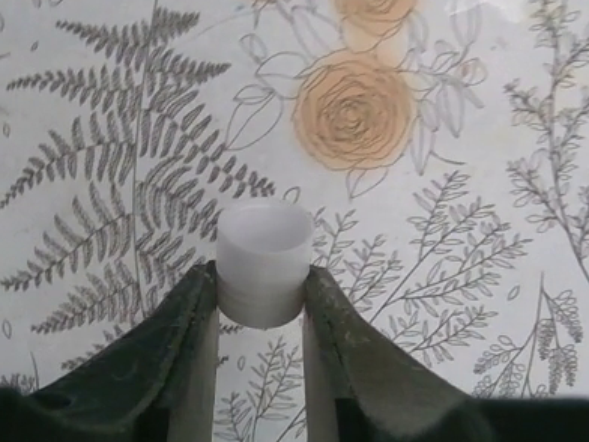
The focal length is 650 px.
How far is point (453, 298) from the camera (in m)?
0.225
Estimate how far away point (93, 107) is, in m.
0.224
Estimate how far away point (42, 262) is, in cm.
23.4
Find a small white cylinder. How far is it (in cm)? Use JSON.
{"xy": [265, 224], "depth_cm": 13.5}
